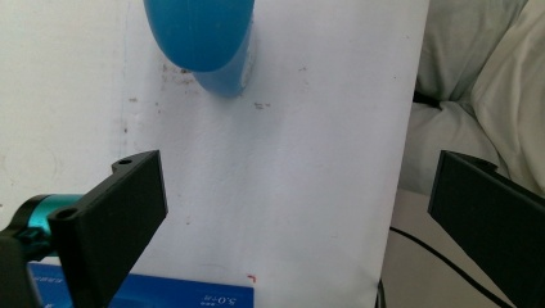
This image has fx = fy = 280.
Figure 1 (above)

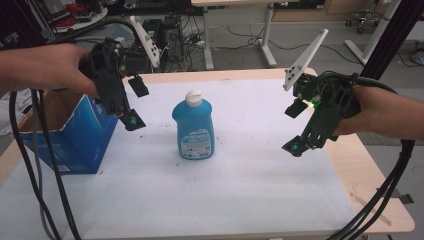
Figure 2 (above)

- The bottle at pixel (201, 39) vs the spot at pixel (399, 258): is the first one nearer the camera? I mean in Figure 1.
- yep
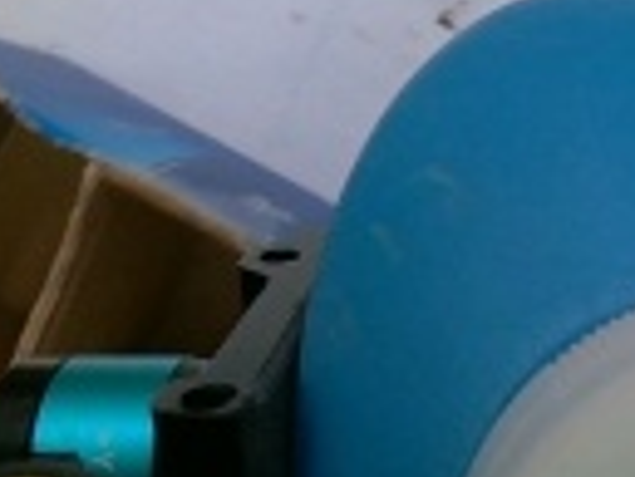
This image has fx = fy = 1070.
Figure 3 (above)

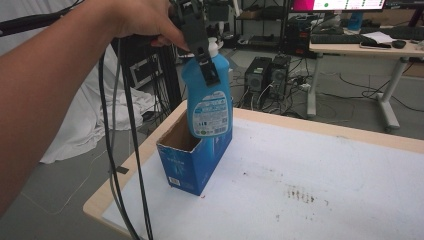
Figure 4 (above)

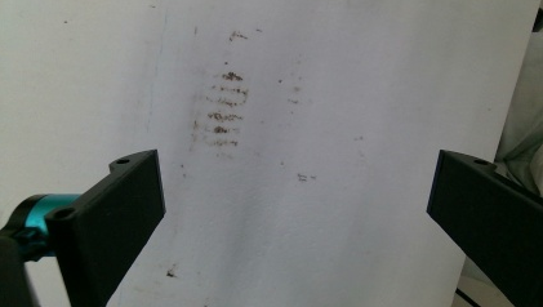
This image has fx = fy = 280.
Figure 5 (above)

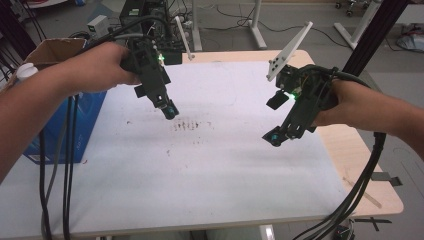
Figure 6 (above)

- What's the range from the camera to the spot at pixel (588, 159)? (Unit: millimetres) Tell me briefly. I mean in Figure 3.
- About 78 mm.
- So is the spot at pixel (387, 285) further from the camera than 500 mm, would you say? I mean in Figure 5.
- nope
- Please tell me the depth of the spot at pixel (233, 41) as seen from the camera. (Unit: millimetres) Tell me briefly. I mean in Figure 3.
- About 437 mm from the camera.
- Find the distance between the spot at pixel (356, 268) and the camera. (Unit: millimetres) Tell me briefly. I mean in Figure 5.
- Maybe 250 mm.
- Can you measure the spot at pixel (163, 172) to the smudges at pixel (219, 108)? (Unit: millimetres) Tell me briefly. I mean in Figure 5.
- Roughly 71 mm.
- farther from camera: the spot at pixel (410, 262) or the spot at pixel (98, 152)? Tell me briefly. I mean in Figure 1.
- The spot at pixel (410, 262) is further.
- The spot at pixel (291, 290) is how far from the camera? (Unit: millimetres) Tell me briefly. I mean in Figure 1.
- Estimated at 311 mm.
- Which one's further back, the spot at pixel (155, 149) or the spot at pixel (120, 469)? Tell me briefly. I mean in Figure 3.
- I think the spot at pixel (155, 149).
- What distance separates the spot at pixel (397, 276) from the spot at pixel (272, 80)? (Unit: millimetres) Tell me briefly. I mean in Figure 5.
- Estimated: 207 mm.
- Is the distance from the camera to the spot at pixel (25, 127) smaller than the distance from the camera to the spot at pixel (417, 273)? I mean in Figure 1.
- yep
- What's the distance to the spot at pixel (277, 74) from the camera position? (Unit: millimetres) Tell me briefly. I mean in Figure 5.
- About 232 mm from the camera.
